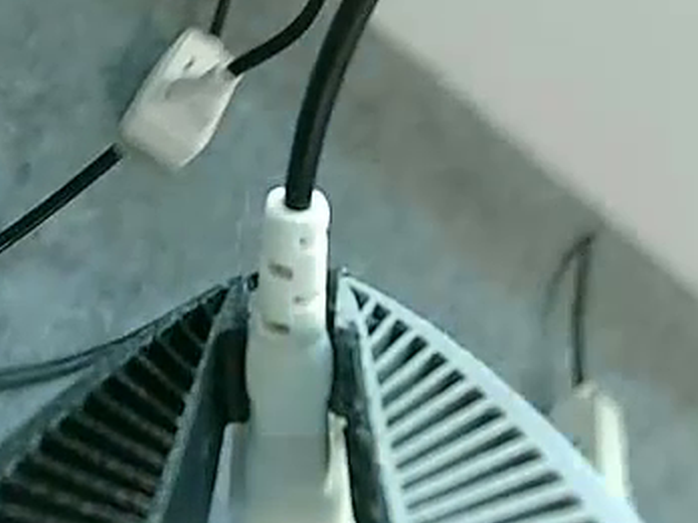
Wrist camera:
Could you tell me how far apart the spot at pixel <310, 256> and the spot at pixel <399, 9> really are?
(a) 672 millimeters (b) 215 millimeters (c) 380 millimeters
(c) 380 millimeters
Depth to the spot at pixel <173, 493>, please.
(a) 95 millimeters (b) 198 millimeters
(a) 95 millimeters
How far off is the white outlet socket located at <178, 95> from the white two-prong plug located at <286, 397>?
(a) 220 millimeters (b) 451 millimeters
(a) 220 millimeters
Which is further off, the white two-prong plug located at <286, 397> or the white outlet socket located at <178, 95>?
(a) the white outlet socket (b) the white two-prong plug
(a) the white outlet socket
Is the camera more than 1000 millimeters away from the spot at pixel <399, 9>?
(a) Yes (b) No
(b) No
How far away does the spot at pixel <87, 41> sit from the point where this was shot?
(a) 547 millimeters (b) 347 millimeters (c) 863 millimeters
(b) 347 millimeters
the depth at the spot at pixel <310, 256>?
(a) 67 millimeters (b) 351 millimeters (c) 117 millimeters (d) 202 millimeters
(c) 117 millimeters
